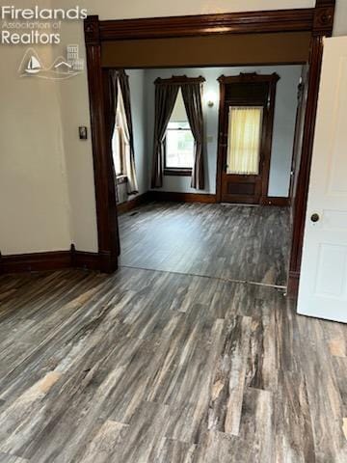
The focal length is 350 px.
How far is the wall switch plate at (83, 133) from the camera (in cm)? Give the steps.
Opposite edges: (82, 125), (82, 140)
Physical span ≈ 15.4 cm
Span in pixels = 140 - 125 = 15 px
Distance = focal length × physical span / span in pixels = 350 × 15.4 / 15 = 359.3 cm
